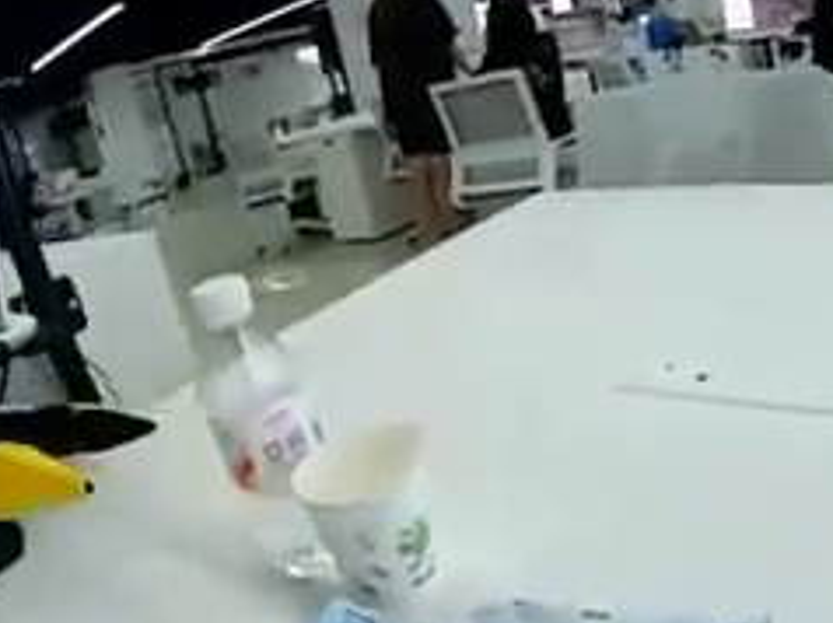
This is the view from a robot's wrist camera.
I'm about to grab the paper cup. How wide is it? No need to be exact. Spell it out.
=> Five centimetres
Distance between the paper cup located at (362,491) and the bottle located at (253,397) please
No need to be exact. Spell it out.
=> Eight centimetres
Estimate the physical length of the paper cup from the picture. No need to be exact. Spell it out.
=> Nine centimetres
